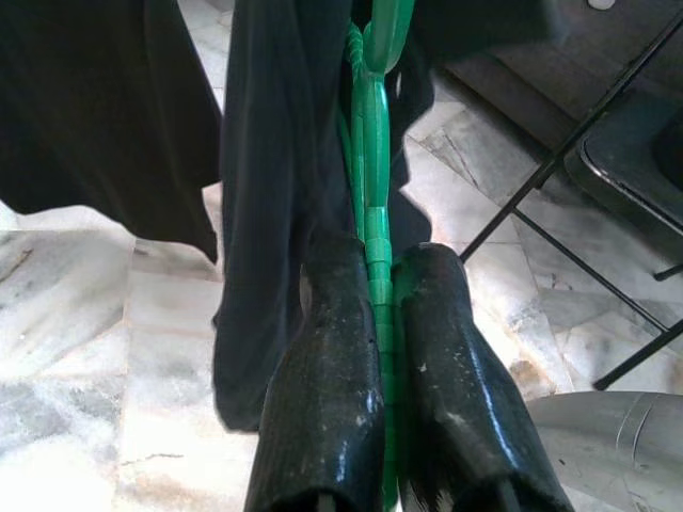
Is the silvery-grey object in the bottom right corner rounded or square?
Rounded
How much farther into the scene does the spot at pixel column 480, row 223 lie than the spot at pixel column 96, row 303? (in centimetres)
By about 29.3 cm.
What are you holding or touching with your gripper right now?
My black gripper fingers are closed around a long, glossy green object.
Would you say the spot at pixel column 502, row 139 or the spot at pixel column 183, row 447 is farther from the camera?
The spot at pixel column 502, row 139 is more distant.
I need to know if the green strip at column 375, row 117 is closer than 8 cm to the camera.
no
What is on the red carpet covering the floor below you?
The floor is pale marble-like tile, not red carpet.
